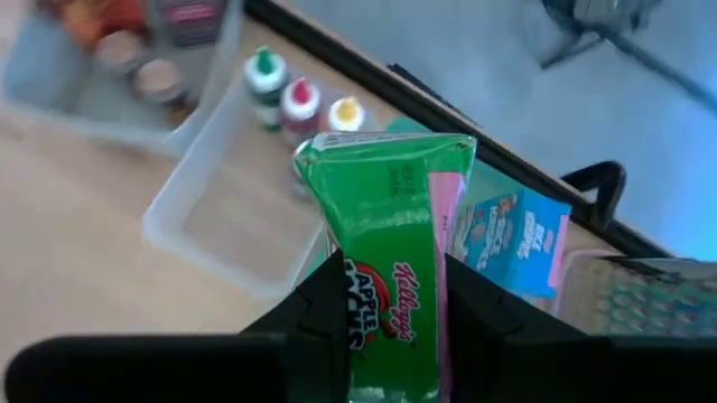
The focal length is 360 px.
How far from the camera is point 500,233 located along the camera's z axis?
0.920 ft

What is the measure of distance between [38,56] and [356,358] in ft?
1.194

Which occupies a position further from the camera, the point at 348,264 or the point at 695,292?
the point at 695,292

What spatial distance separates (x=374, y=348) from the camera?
0.081 metres

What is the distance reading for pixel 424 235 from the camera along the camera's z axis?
79mm

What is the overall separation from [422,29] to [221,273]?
1.310 meters

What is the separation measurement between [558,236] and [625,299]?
120 mm

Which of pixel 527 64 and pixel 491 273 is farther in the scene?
pixel 527 64

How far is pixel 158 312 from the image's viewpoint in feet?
1.067

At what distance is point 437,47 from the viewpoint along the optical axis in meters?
1.367

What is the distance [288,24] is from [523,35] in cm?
137.7

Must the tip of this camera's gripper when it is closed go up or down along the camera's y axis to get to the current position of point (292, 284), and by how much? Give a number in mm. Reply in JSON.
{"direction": "down", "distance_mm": 63}

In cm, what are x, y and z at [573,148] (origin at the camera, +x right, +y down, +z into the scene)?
(82.7, -19.8, 138.5)

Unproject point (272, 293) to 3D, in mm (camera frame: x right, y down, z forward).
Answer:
(-80, 89, 343)

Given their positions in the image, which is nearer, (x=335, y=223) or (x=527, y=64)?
(x=335, y=223)

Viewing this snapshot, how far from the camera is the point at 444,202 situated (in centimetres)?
8.2

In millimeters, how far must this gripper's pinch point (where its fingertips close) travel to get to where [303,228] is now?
258

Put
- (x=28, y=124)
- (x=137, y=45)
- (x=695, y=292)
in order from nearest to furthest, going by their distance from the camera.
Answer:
(x=695, y=292) → (x=137, y=45) → (x=28, y=124)

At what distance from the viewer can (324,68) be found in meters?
0.394

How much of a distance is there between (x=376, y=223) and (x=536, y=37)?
1679 millimetres

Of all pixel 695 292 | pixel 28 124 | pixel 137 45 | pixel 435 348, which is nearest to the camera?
pixel 435 348

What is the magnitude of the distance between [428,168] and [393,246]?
1.9 centimetres

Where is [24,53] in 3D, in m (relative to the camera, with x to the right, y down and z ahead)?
(-0.257, -0.113, 0.279)

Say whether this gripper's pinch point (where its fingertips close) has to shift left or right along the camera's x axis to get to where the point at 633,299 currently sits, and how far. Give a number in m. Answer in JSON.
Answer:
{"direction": "right", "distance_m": 0.225}

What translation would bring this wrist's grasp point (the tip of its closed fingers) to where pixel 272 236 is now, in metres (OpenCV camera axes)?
(-0.092, 0.017, 0.244)

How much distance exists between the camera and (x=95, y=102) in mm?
348

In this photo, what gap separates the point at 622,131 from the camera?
1435 millimetres
